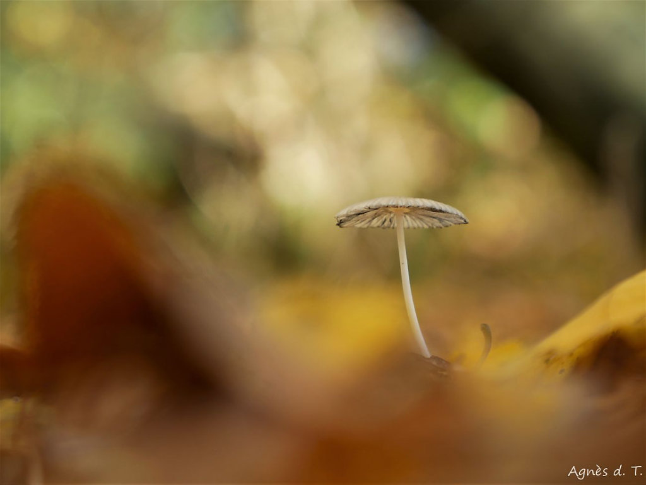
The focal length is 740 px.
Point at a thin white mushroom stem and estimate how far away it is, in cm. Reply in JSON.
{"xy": [407, 287], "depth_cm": 17.9}
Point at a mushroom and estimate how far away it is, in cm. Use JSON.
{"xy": [401, 221], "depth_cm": 17.3}
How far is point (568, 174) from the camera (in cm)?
20.5
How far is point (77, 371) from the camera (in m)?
0.160
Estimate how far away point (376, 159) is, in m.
0.209
